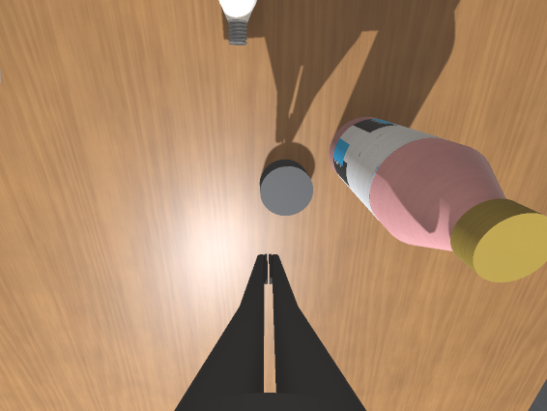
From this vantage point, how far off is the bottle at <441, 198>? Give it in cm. 12.5
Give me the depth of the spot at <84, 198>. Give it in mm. 252
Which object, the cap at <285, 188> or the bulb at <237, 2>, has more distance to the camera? cap
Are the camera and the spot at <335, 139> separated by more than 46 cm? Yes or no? no
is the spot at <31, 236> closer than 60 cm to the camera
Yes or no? yes
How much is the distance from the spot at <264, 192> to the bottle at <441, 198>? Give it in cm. 13.9
